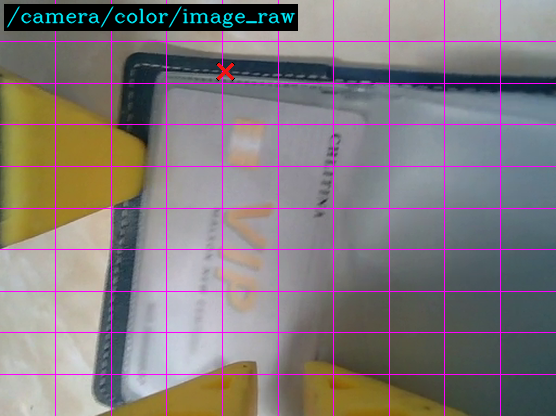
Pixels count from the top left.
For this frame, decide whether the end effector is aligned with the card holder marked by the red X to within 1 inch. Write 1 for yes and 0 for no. 0
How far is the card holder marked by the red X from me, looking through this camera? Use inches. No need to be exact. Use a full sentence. From the look of it, the card holder marked by the red X is 4 inches from the camera.
